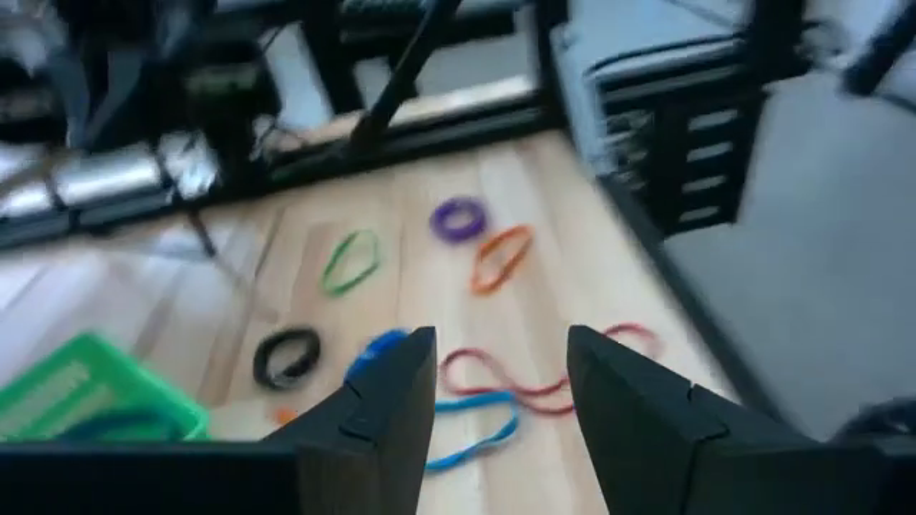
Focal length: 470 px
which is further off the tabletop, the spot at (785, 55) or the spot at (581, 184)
spot at (785, 55)
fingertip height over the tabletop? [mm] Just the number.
160
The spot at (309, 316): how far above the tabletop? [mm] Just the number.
0
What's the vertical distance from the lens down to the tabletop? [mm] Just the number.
245
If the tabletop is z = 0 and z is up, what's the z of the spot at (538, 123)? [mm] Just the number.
17
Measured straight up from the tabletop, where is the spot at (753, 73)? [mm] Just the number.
24
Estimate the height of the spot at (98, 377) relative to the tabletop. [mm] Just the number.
40
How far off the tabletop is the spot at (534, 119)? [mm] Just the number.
21
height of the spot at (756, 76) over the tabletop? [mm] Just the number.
21
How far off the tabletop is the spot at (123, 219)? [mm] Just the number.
18
